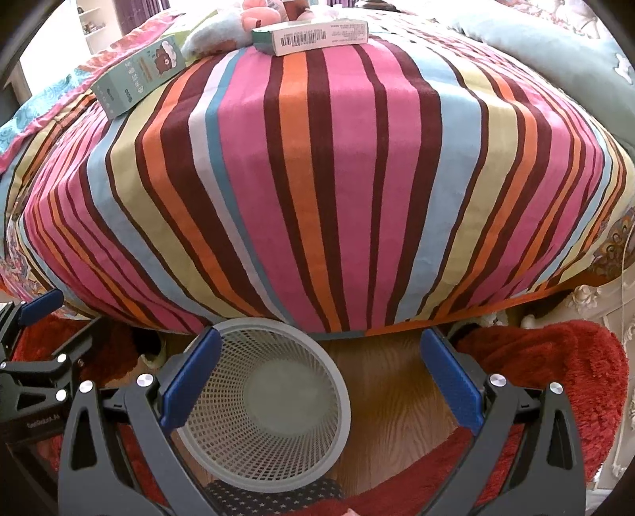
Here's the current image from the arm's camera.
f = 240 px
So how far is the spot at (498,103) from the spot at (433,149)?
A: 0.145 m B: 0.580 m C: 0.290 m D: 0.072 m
D
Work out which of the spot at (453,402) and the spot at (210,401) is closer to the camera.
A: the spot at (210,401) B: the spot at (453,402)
B
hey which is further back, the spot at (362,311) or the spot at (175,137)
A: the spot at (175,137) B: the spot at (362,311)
B
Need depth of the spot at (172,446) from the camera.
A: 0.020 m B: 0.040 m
B
